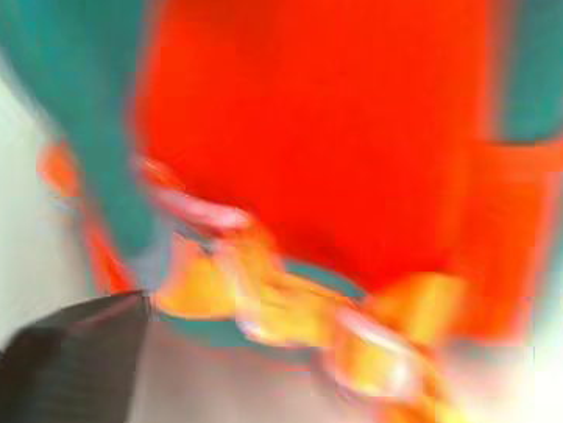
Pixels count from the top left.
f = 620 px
Input: Any idea how far the point at (x=134, y=320) is from the point at (x=36, y=370)? Answer in centimeters. Answer in JSON.
Output: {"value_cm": 3.2}
Input: What's the as-the-crow-flies distance from the point at (x=95, y=405) to the point at (x=47, y=397)? Answer in centimeters. Answer in JSON.
Output: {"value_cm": 1.5}
Input: Is the point at (x=36, y=370) nearer the camera than the point at (x=134, y=320), or is it the reverse? Answer in JSON.
Output: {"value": "point at (x=36, y=370)"}
Input: Guess how far the point at (x=120, y=312) is from the lens. Answer in centimeters. Answer in JSON.
Output: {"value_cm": 9.5}
Input: What's the depth to the point at (x=47, y=397)? Answer in centimeters. Answer in JSON.
Output: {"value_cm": 6.7}
Input: What is the depth value of the point at (x=95, y=405)? Answer in centimeters. Answer in JSON.
Output: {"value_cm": 8.1}
